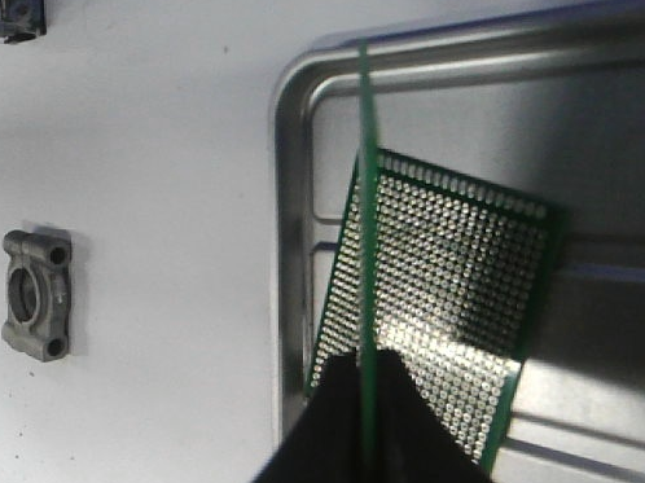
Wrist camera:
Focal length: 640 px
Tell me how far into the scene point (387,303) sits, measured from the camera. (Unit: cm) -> 17.1
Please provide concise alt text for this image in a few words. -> Wrist-camera view of a perforated board in a tray
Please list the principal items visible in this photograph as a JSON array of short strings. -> ["metal tray", "green perforated circuit board", "grey bracket with a round opening", "thin green upright strip", "dark object at the top left corner", "black gripper part", "pale flat surface"]
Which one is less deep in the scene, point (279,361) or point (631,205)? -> point (631,205)
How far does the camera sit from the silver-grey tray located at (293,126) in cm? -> 18.5
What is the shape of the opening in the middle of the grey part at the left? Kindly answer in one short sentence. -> The opening is round.
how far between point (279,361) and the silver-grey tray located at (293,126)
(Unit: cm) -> 7.0
